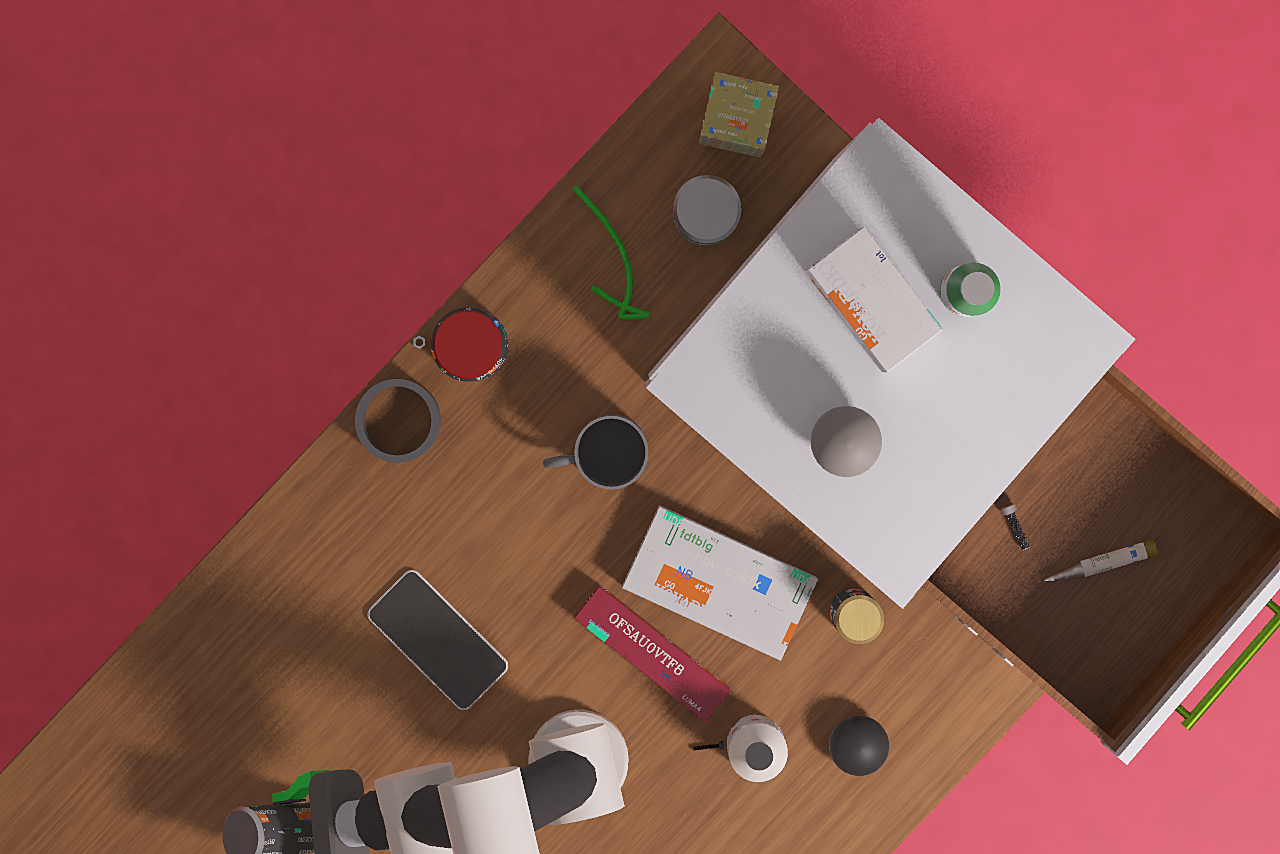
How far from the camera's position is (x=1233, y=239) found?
16.618 feet

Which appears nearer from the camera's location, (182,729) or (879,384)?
(879,384)

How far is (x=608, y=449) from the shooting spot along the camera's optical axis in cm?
444.5

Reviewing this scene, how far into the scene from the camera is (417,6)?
5.060 meters

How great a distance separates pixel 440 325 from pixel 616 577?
36.4 cm

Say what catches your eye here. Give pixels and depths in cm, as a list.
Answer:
- ball (859, 745): 438.8 cm

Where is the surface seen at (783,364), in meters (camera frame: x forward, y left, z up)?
(3.764, -0.135, 0.059)

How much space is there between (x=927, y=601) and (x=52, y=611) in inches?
48.58

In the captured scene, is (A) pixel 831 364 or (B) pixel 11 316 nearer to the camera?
(A) pixel 831 364

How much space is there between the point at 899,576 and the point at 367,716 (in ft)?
2.942

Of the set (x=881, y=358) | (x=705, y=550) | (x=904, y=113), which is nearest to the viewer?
(x=881, y=358)

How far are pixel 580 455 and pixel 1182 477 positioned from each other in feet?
2.592

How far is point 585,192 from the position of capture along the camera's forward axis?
4443 mm

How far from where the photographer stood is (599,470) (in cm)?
444.5

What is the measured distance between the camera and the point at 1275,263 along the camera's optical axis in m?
5.066

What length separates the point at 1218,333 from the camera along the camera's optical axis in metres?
5.068

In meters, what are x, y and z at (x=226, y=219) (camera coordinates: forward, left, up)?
(5.065, 0.523, 0.262)

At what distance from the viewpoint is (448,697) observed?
444.6 cm
